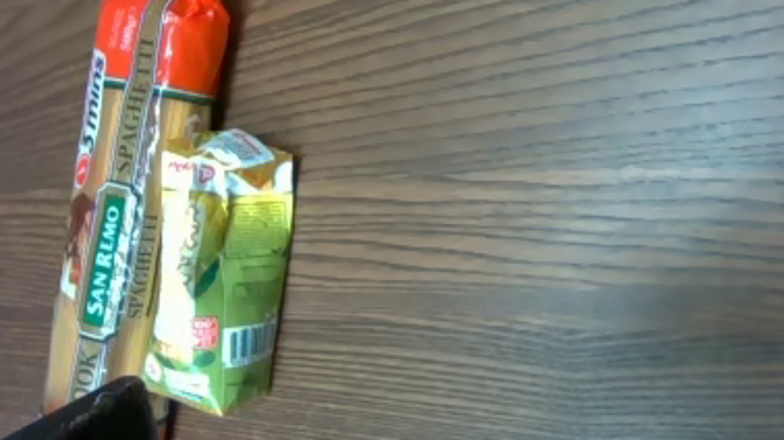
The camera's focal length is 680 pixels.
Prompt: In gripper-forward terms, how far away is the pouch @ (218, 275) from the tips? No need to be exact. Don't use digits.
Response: Twenty centimetres

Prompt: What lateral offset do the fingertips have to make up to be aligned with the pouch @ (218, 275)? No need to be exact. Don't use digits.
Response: Left thirteen centimetres

